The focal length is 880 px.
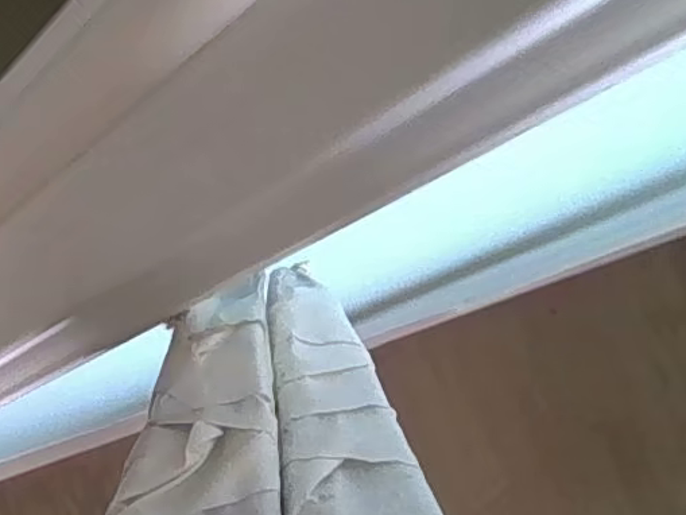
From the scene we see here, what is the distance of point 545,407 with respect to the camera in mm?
1307

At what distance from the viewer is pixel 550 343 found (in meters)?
1.387

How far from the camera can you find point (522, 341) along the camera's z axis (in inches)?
52.43

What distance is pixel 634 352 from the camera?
1.574 m

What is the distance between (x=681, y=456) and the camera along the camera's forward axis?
1558mm
